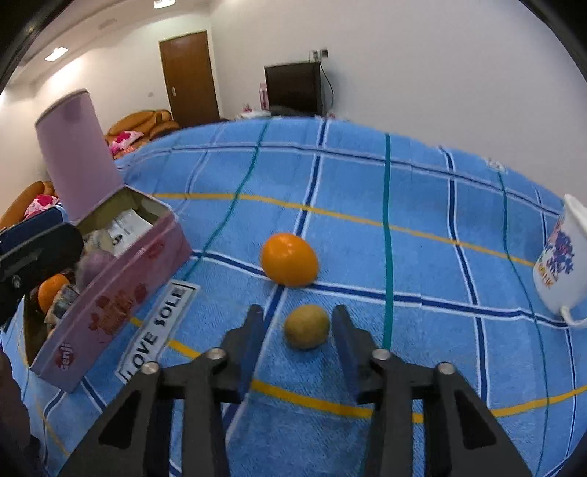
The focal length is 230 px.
> what's the gap in depth from point x=416, y=379 to point x=385, y=196
a) 7.6 cm
b) 15.2 cm
b
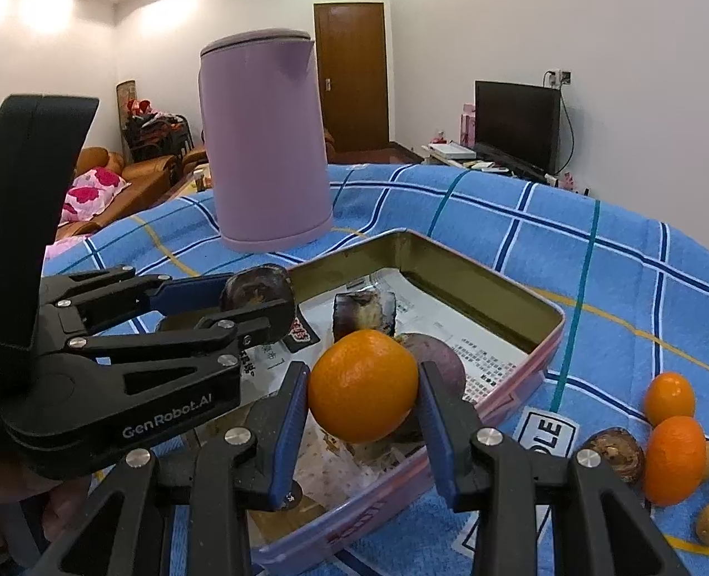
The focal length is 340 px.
> what's the gap in depth from point x=276, y=476 to point x=515, y=136
a) 79.5 cm
b) 41.7 cm
c) 151.8 cm
c
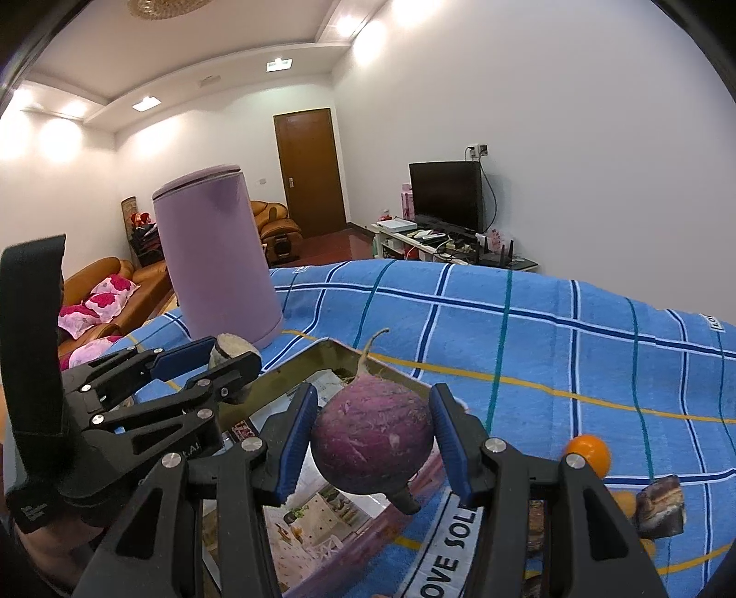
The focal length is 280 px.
> what's the gap in depth from point x=497, y=465 to point x=202, y=274
a) 12.3 cm
b) 20.6 cm
c) 34.2 cm
d) 57.0 cm
b
